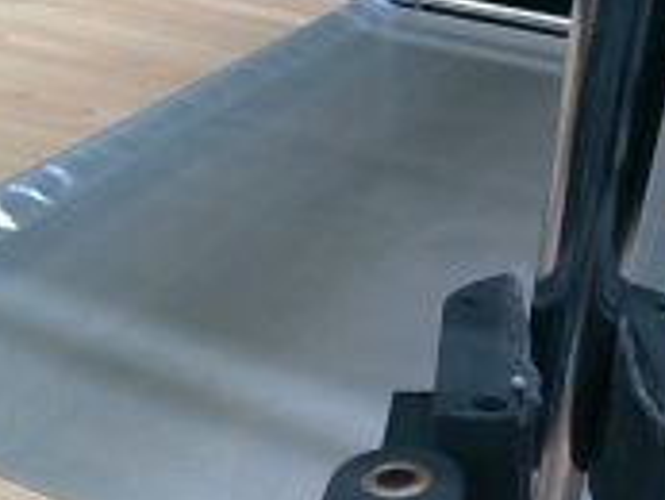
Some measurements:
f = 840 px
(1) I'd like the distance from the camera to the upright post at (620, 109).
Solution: 8.0cm.
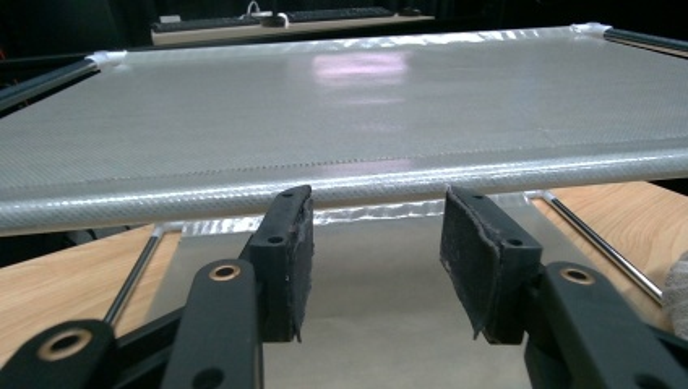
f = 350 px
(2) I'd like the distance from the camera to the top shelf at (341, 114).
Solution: 21.2cm.
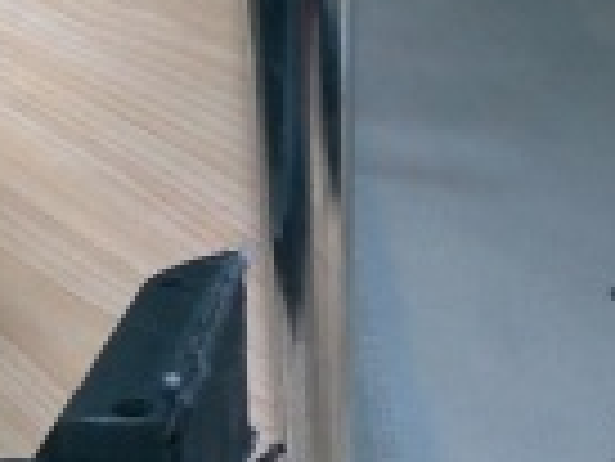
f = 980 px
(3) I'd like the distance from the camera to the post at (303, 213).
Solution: 9.9cm.
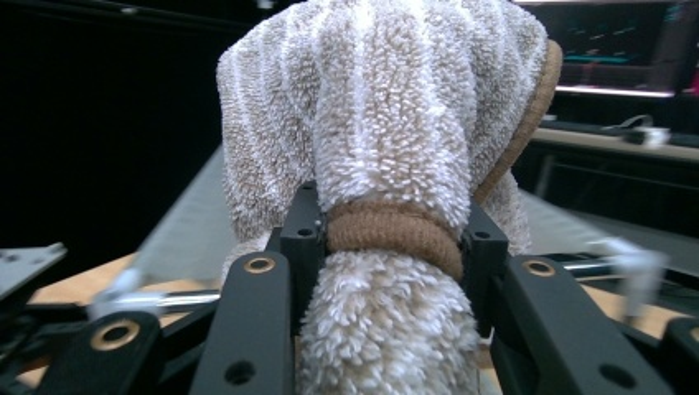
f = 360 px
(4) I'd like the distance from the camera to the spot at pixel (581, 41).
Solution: 136.2cm.
